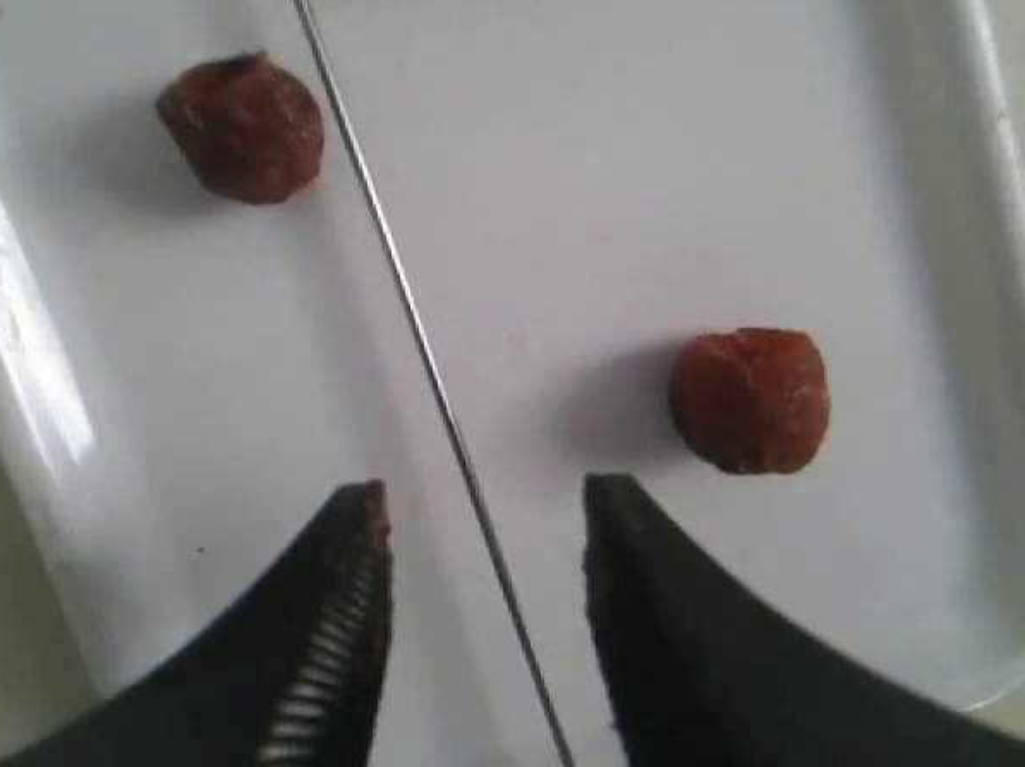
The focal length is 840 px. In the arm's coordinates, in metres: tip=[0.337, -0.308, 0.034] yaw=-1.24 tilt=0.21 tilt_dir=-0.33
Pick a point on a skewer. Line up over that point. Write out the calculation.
Skewer: pixel (412, 311)
Spot straight below the gripper: (449, 434)
Offset right in the image: about -0.006 m
Offset up in the image: about 0.024 m
Image right, in the arm's axes = (cos(yaw), sin(yaw)) = (cos(-1.24), sin(-1.24)) = (0.325, -0.946)
Image up, in the arm's axes = (-sin(yaw), cos(yaw)) = (0.946, 0.325)
Move = offset right * image right + offset up * image up = -0.006 * (0.325, -0.946) + 0.024 * (0.946, 0.325) = (0.021, 0.013) m
Target = tip + move = (0.337, -0.308) + (0.021, 0.013) = (0.358, -0.295) m
Distance to move = sqrt(0.021^2 + 0.013^2) = 0.025 m
Lined up already (within 0.02 m)? 0.025 >= 0.02, so no
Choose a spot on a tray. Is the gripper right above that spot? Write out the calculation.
Tray: pixel (648, 150)
Spot straight below the gripper: (449, 434)
Offset right in the image: about 0.038 m
Offset up in the image: about 0.056 m
Image right, in the arm's axes = (cos(yaw), sin(yaw)) = (cos(-1.24), sin(-1.24)) = (0.325, -0.946)
Image up, in the arm's axes = (-sin(yaw), cos(yaw)) = (0.946, 0.325)
Move = offset right * image right + offset up * image up = 0.038 * (0.325, -0.946) + 0.056 * (0.946, 0.325) = (0.065, -0.018) m
Target = tip + move = (0.337, -0.308) + (0.065, -0.018) = (0.402, -0.326) m
Distance to move = sqrt(0.065^2 + (-0.018)^2) = 0.067 m
Lined up (within 0.02 m)? 0.067 >= 0.02, so no
